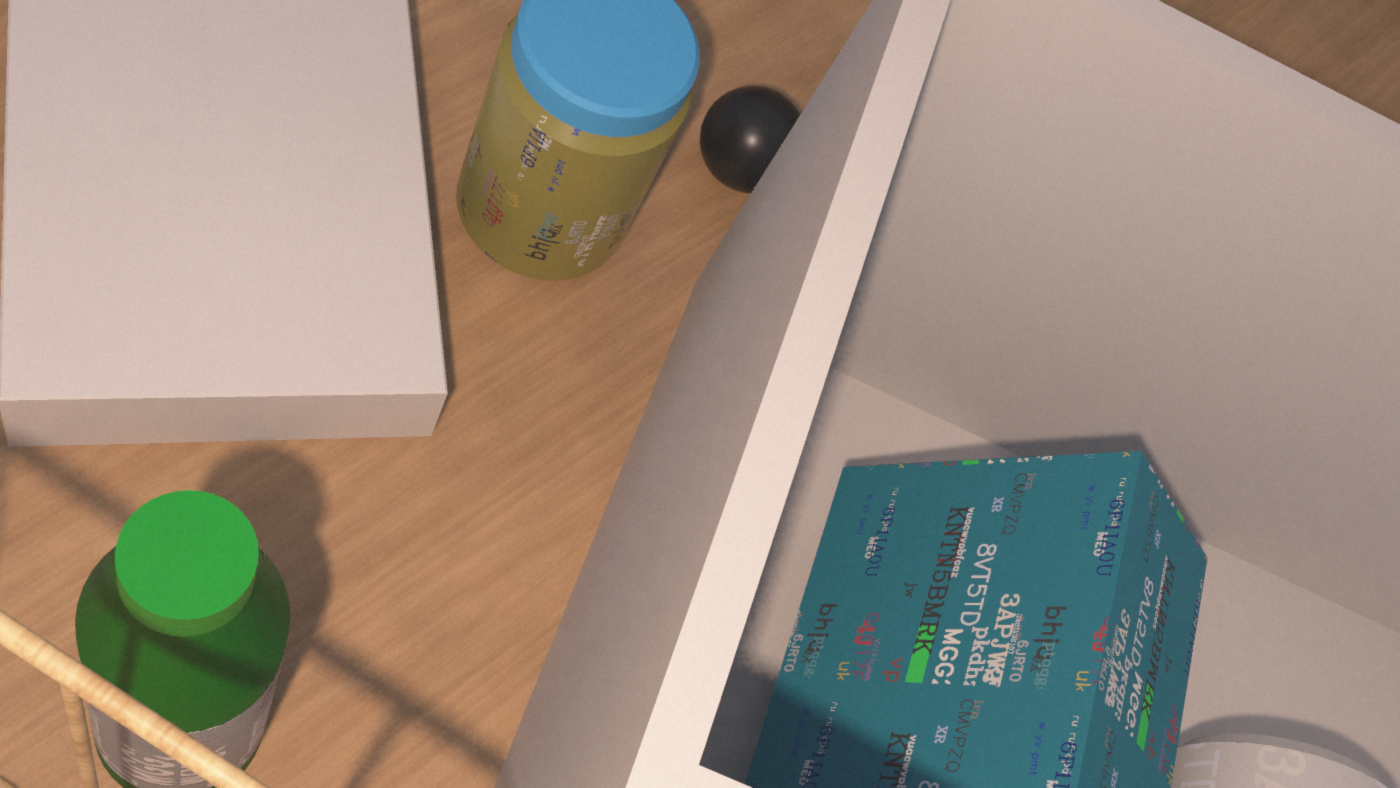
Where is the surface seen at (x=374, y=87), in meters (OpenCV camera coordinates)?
(-0.117, -0.110, 0.543)

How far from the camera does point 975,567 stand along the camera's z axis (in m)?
0.474

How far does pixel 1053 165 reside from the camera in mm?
464

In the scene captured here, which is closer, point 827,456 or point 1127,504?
point 1127,504

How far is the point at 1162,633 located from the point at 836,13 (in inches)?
13.15

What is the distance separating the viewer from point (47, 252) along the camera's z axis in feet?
1.574

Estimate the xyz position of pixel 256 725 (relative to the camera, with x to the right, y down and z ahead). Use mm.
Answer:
(-122, 92, 418)

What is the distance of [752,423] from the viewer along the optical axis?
0.321 m

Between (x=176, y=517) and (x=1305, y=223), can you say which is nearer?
(x=176, y=517)

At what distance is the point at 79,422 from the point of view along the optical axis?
1.571ft

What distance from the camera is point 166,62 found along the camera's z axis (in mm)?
522

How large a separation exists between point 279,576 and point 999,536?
0.725 feet

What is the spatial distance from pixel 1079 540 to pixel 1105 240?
9.8cm

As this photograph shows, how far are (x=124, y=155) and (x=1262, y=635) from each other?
0.462 m

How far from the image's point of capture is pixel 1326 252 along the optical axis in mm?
459

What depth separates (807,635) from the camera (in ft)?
1.622

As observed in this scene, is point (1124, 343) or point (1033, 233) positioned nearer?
point (1033, 233)

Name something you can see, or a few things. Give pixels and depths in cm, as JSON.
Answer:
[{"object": "ball", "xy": [745, 134], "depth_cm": 58.6}, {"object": "bottle", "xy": [184, 634], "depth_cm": 33.7}]
